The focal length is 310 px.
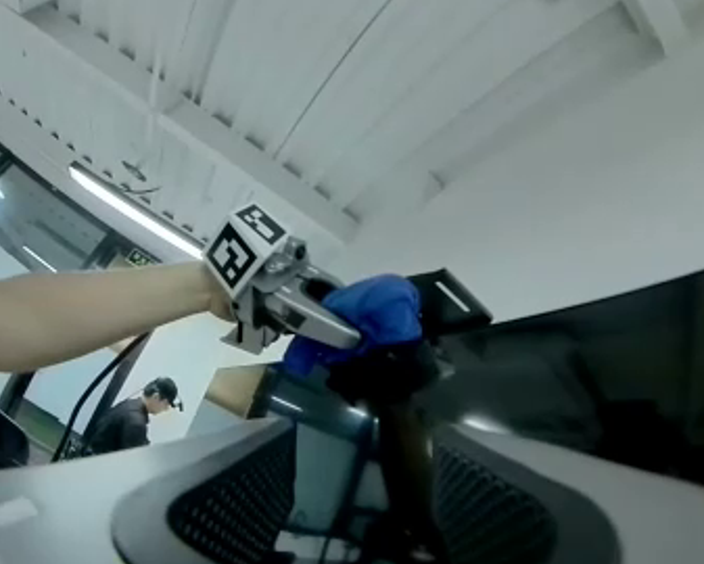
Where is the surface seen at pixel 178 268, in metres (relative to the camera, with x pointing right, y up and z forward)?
(-0.197, 0.015, 0.336)

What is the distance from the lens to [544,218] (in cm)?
80.7

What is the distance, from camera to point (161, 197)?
2.544 meters

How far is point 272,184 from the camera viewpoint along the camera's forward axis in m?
1.743

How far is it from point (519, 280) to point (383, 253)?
855 mm

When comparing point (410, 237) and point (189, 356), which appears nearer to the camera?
point (410, 237)

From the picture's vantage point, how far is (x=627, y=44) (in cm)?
71.2

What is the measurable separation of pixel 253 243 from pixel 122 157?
2.863 meters

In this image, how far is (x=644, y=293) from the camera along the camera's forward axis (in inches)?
5.44

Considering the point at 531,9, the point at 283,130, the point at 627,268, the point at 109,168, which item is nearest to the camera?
the point at 627,268

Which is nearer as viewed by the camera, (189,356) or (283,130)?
(283,130)

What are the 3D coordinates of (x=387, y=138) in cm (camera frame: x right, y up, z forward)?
(16.8, 69.2, 144.2)

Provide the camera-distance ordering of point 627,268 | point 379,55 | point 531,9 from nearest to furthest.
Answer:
point 627,268 < point 531,9 < point 379,55

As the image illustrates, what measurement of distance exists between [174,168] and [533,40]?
2362mm

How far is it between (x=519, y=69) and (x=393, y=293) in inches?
47.49

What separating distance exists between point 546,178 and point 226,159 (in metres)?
1.548

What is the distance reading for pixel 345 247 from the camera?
1976mm

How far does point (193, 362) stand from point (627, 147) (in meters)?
3.267

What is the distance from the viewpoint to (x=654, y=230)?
1.649ft

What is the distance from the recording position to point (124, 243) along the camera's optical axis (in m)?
2.894

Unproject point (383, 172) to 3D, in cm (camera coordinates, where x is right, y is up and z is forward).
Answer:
(16.3, 58.1, 161.5)

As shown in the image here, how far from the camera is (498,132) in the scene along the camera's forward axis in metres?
1.194

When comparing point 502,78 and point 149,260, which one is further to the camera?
point 149,260
